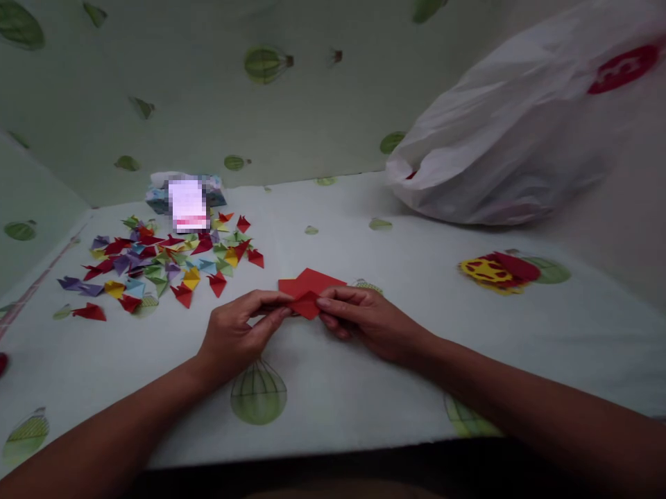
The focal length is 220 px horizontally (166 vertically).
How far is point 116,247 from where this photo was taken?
334 millimetres

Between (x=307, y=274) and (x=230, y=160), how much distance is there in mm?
411

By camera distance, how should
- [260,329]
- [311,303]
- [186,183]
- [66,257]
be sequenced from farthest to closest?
[186,183], [66,257], [311,303], [260,329]

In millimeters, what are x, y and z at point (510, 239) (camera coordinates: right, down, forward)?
(288, -21, 474)

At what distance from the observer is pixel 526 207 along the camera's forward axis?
439mm

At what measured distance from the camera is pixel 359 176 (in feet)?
2.09

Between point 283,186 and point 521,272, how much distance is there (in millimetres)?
501

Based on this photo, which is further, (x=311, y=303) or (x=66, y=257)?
(x=66, y=257)

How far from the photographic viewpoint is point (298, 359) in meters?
0.26

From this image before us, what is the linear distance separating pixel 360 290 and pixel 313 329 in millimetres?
97

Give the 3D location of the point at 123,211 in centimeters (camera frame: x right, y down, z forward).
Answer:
(-54.8, -14.1, 44.9)

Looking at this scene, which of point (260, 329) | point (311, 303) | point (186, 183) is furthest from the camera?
point (186, 183)

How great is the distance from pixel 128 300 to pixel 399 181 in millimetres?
506

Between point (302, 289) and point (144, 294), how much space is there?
0.27 metres

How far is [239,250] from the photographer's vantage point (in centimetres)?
36.3

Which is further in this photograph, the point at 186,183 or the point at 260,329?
the point at 186,183

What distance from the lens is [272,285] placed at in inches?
12.90

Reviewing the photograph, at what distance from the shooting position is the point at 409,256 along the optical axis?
1.363 ft

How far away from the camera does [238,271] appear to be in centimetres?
34.2

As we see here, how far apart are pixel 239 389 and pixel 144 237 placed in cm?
40.7

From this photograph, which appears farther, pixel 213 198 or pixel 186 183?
pixel 186 183

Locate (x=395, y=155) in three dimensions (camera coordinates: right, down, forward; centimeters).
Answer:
(9.4, -20.2, 40.1)

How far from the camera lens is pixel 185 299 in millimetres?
286
